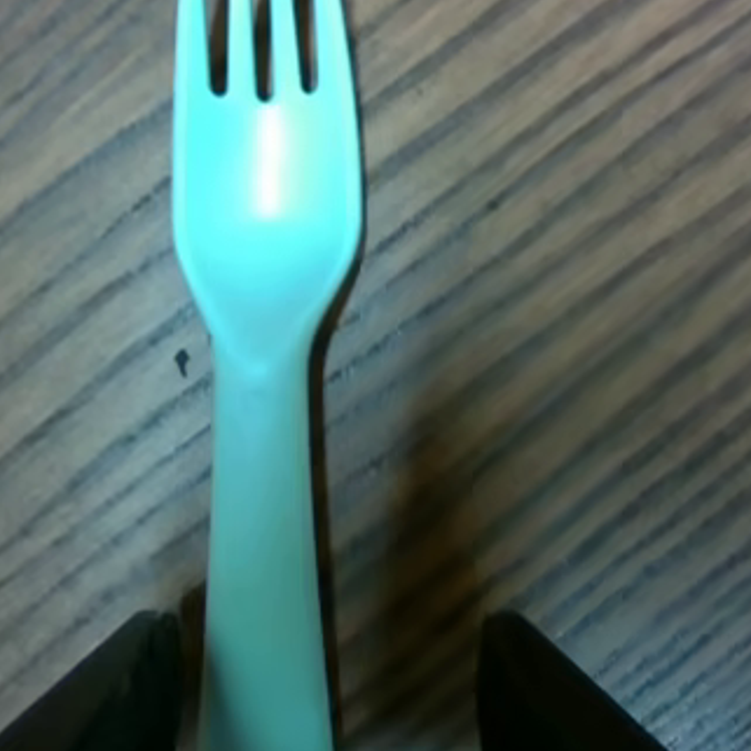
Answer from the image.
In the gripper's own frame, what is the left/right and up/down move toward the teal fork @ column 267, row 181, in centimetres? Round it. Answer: Left: 1 cm, up: 5 cm.
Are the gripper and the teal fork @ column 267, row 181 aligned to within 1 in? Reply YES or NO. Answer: NO.
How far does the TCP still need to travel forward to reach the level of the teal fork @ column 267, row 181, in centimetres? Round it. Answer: 3 cm.
